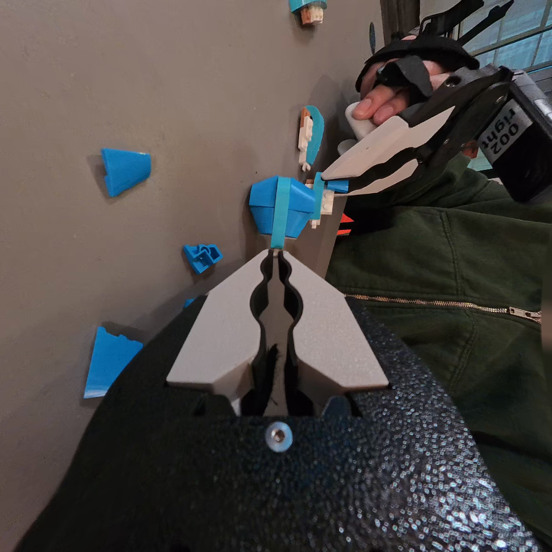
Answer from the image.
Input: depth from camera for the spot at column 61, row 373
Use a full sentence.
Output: From the viewpoint of this photo, the spot at column 61, row 373 is 78 millimeters away.
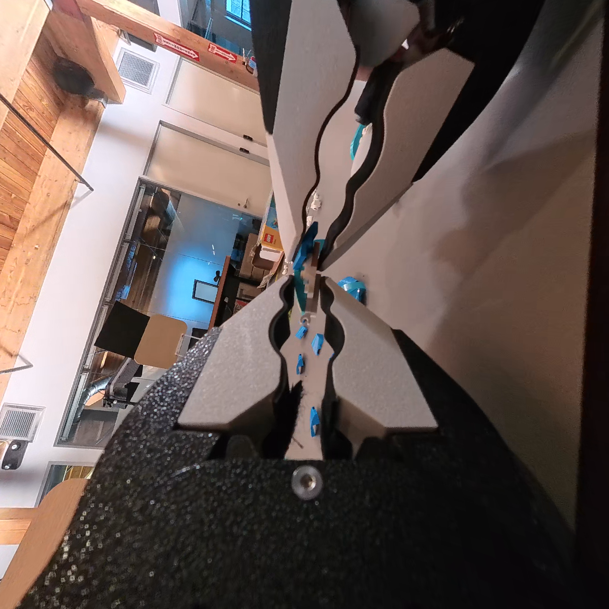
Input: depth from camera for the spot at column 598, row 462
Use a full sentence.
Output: From the viewpoint of this photo, the spot at column 598, row 462 is 64 millimeters away.
